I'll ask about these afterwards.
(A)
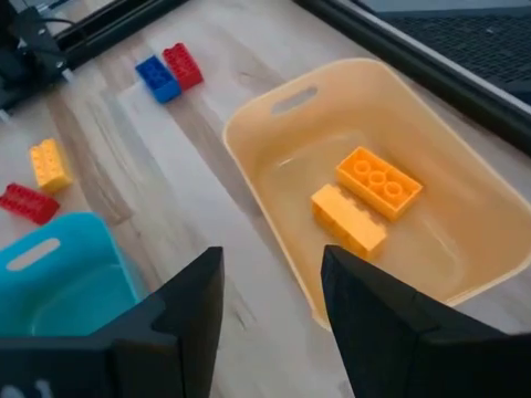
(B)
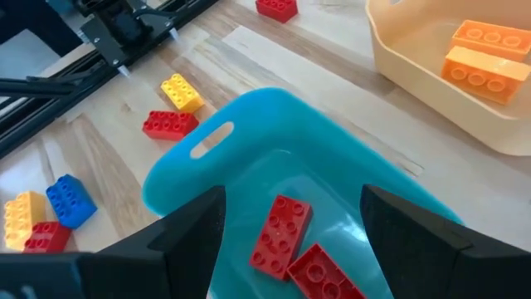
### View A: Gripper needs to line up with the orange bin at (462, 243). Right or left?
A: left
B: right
B

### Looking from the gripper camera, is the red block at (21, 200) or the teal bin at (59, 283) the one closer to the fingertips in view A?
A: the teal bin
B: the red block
A

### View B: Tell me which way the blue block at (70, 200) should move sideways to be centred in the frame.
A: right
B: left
A

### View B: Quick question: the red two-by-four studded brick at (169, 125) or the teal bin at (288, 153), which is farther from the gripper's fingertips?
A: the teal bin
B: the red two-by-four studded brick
B

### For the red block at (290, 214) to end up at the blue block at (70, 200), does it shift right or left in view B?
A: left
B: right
A

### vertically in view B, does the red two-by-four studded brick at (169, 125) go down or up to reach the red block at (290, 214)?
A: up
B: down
B

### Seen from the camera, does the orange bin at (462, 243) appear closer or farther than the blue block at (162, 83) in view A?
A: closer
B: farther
A

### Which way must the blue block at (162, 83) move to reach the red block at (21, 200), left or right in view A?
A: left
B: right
A

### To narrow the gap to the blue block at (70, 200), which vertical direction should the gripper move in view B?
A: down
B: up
A

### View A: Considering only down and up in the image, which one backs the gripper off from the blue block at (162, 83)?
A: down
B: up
A

